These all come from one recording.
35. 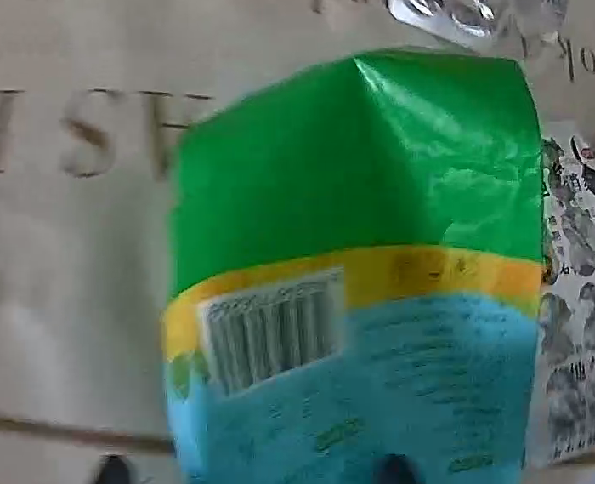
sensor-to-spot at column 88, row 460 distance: 11.3cm
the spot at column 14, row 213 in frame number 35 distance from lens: 12.1cm
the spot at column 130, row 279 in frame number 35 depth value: 12.3cm
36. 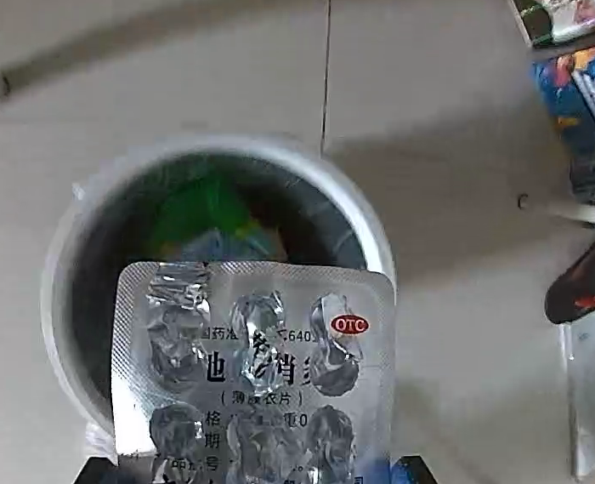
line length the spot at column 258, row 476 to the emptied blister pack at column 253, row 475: 0.1cm
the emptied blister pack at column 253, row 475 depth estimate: 9.6cm
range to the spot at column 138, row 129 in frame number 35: 13.0cm
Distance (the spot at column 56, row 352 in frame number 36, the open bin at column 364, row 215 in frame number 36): 24.1cm
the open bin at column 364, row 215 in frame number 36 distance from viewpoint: 38.1cm
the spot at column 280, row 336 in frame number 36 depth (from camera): 10.1cm
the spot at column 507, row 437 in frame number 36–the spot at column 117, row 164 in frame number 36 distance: 74.2cm
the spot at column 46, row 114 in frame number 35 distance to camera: 12.7cm
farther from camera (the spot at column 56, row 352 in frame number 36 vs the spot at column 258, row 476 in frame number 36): The spot at column 56, row 352 in frame number 36
